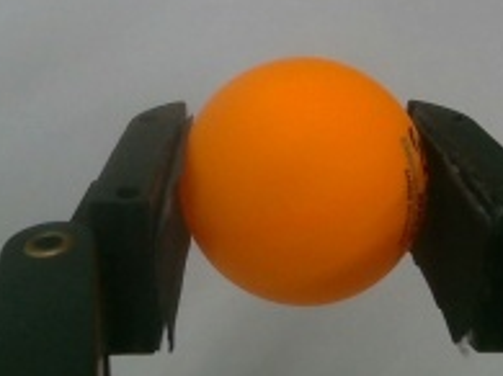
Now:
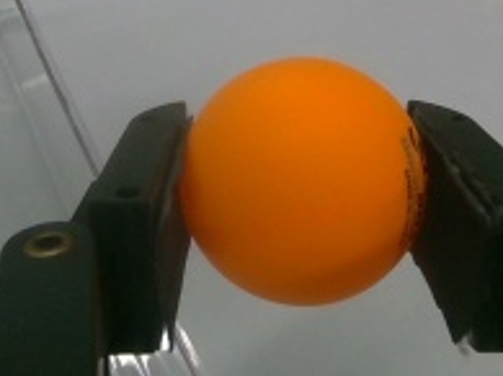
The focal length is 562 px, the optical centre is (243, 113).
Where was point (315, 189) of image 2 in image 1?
moved
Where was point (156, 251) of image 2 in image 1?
on the gripper
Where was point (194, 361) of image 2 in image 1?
out of view
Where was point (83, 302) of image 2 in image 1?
on the gripper
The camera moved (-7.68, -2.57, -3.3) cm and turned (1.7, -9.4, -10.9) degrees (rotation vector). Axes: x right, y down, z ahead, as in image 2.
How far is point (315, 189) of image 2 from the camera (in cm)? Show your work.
Same point in image 1: it moved, so can't triangulate
Depth by eye ≈ 6.7 cm
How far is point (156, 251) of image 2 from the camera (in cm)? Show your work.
Same point in image 1: it moves with the camera, so can't triangulate
Depth by eye ≈ 7.3 cm
